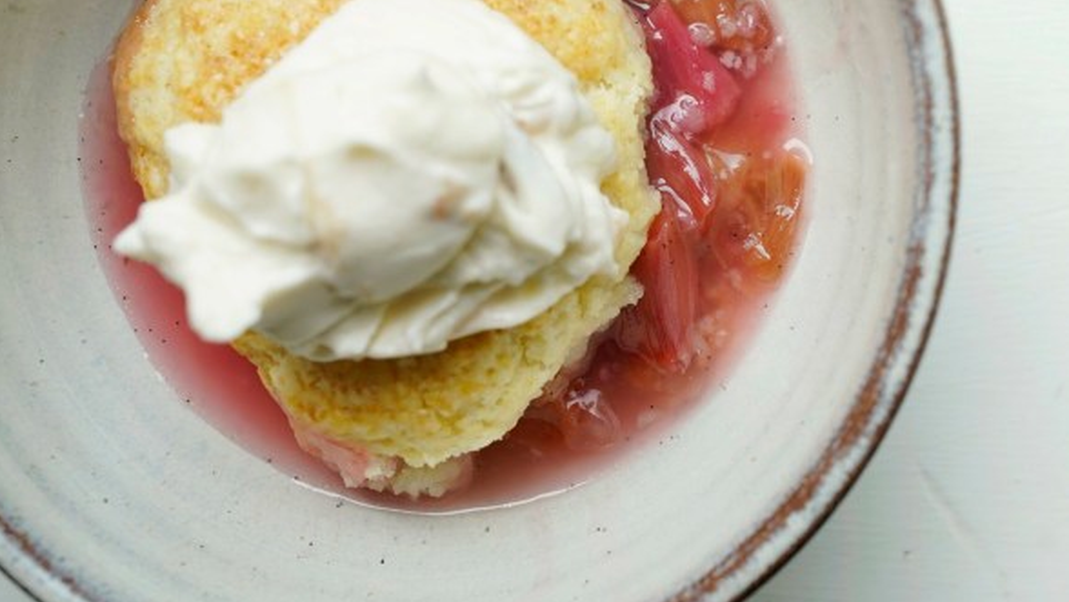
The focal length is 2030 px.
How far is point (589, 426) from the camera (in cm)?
27.4
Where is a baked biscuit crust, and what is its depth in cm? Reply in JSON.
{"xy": [282, 10], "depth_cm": 25.3}
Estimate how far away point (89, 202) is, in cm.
27.9
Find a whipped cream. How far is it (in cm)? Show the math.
Location: (388, 186)
Endpoints: (119, 251), (606, 131)
Size in the image = √((606 − 119)² + (251 − 131)²) = 502 px
Real size ≈ 5.5 cm
Depth = focal length × real size ÷ size in the image = 2030 × 5.5 ÷ 502 = 22.2 cm
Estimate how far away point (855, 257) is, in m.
0.248
